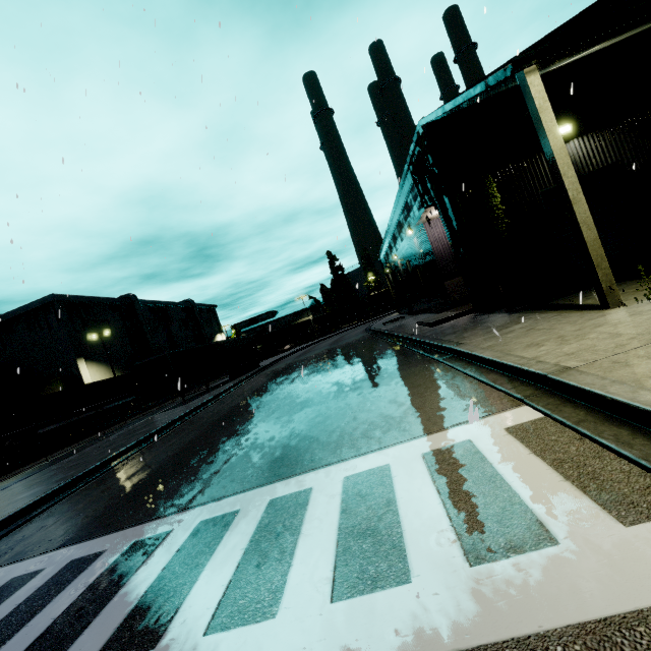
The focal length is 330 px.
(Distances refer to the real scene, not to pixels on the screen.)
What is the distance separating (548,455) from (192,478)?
6061 millimetres

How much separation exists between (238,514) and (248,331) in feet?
255

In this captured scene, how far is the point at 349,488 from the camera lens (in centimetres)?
393

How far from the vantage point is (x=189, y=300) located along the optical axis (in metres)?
65.6

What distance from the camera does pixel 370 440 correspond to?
5109mm

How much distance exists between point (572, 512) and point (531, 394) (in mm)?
2360

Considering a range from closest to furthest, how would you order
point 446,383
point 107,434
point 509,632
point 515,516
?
point 509,632 → point 515,516 → point 446,383 → point 107,434

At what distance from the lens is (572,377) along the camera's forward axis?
4.05 m

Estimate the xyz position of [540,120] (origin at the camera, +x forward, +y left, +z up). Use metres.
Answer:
(6.71, -4.44, 4.23)

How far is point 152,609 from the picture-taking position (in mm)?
3043

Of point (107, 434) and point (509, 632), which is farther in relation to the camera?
point (107, 434)

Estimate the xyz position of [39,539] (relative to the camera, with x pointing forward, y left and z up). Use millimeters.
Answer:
(6117, 5381, -4024)

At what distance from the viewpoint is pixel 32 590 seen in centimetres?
426

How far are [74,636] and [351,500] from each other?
2879 mm

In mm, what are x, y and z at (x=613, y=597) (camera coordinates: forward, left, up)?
(1785, -1582, -1492)

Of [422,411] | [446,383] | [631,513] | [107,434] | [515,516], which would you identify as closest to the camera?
[631,513]

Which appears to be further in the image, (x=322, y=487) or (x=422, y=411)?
(x=422, y=411)

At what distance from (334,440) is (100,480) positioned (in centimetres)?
783

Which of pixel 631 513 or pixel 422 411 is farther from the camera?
pixel 422 411

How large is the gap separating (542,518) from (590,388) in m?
1.89

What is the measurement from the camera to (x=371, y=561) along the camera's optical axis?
2660mm

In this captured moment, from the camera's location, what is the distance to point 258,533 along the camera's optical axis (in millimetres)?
3670

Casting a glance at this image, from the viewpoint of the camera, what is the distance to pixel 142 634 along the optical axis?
2.78 meters
